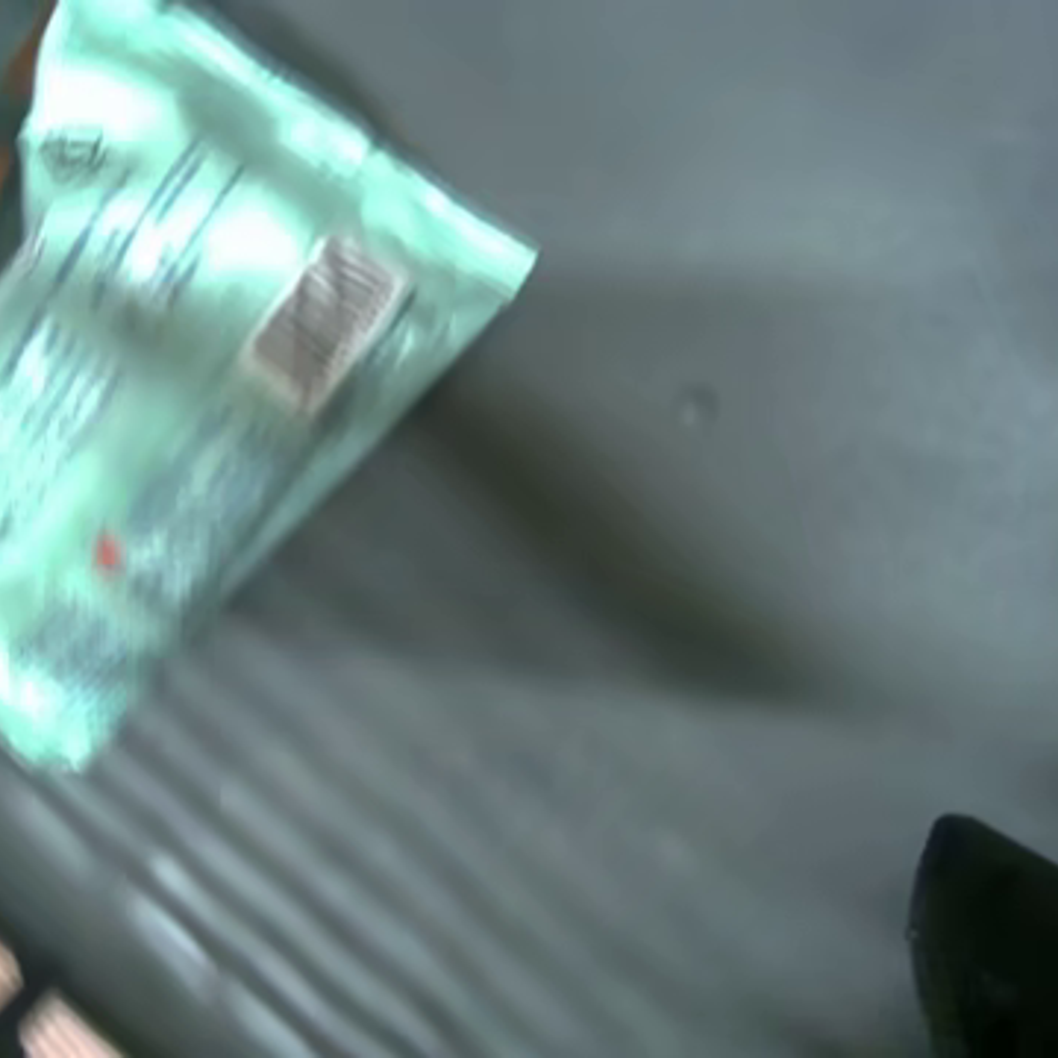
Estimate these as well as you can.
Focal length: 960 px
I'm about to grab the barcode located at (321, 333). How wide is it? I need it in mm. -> About 15 mm.
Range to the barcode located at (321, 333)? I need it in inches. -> About 6.1 in.
